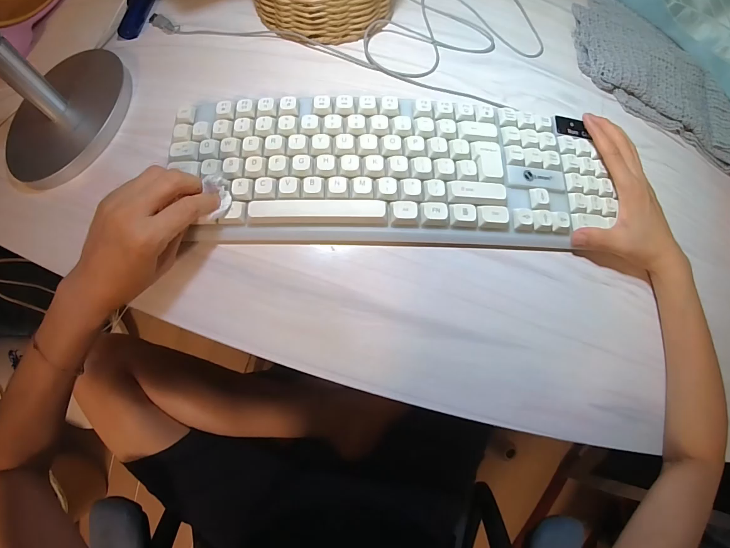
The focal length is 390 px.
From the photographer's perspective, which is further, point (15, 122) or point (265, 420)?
point (265, 420)

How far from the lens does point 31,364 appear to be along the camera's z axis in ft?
0.685

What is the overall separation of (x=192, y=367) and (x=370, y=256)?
0.293 m

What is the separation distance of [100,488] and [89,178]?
1.138m

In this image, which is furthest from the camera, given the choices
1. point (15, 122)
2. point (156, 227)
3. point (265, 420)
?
point (265, 420)

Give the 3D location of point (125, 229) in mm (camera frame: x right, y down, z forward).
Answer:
(-150, -29, 209)

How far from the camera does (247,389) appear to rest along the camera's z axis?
0.465 metres

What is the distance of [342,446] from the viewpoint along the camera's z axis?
0.510 meters

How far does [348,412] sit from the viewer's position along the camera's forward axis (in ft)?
1.672

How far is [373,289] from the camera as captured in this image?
0.952 feet

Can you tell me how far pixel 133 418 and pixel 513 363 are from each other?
0.454 metres

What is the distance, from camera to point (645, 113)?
1.148ft

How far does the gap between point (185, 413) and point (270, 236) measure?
12.03 inches

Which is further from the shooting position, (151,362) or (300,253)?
(151,362)

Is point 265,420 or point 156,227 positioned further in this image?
point 265,420

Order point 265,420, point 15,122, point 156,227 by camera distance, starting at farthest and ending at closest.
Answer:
point 265,420 > point 15,122 > point 156,227

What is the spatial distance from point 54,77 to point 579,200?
1.918 ft

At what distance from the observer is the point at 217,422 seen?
45.6cm

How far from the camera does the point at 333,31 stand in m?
0.325

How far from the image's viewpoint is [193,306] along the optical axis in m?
0.284

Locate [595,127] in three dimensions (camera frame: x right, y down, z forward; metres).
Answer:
(0.215, -0.133, 0.291)

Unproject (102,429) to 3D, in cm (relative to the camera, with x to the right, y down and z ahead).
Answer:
(-34.7, 21.1, 40.0)

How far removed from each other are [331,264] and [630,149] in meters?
0.303
